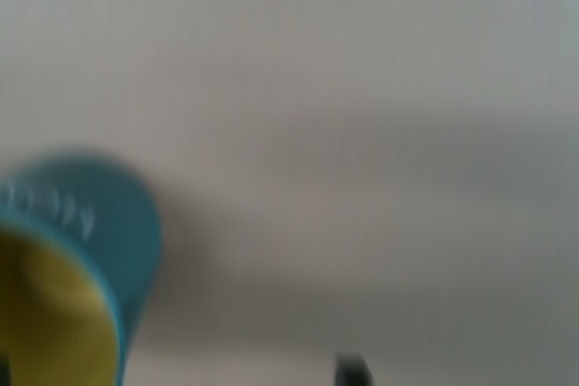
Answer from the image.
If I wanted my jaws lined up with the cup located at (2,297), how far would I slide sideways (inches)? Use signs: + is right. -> -3.2
